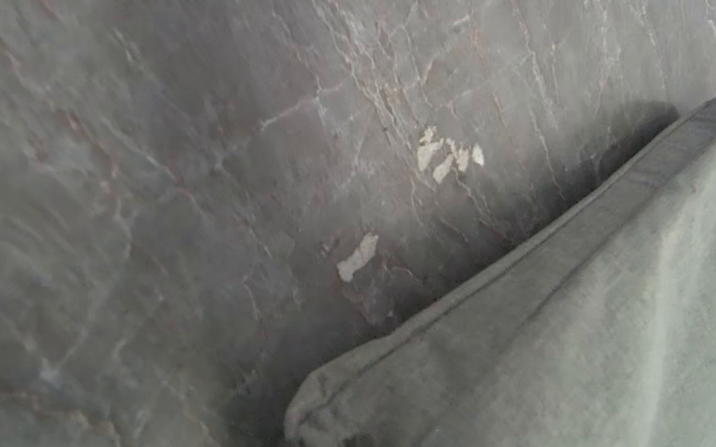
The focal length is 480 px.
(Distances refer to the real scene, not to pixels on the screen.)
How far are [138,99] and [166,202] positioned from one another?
2.5cm

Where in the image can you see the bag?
[589,405]

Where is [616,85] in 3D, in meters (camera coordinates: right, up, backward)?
(0.135, 0.069, -0.266)

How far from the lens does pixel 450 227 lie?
19.1 cm

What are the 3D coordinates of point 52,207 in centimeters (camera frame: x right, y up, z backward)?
(-6.9, 0.3, -10.3)

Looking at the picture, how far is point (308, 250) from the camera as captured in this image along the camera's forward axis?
0.489ft

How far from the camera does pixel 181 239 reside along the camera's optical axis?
0.402 ft

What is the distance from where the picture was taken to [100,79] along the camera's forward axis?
0.11m

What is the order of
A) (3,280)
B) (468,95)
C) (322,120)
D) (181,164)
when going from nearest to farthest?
(3,280)
(181,164)
(322,120)
(468,95)

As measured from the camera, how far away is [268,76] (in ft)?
0.44

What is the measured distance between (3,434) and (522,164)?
199 mm

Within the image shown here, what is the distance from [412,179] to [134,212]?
0.10 metres

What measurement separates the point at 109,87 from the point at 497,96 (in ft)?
0.49

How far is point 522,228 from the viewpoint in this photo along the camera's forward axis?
221 mm

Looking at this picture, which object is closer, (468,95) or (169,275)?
(169,275)

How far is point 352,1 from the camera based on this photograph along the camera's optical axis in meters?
0.15

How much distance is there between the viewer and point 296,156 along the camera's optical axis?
0.469ft

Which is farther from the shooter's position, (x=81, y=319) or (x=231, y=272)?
(x=231, y=272)
